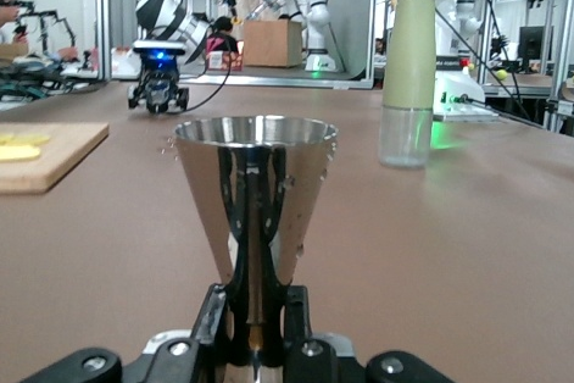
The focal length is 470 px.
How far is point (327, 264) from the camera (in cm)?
35.7
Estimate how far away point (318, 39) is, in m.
3.12
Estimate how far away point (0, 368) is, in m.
0.23
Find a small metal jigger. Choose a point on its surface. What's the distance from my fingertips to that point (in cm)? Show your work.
Where the fingertips would meet: at (257, 312), depth ~ 16.4 cm
Small metal jigger: at (254, 168), depth ~ 11.1 cm
Forward = object depth - fingertip depth = 11.1 - 16.4 = -5.3 cm
Right of the fingertips ~ 0.3 cm
Down from the fingertips ~ -5.4 cm
Distance = sqrt(forward**2 + right**2 + down**2) = sqrt((-5.3)**2 + 0.3**2 + (-5.4)**2) = 7.6 cm
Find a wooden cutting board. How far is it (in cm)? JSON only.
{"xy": [72, 140], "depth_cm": 66.3}
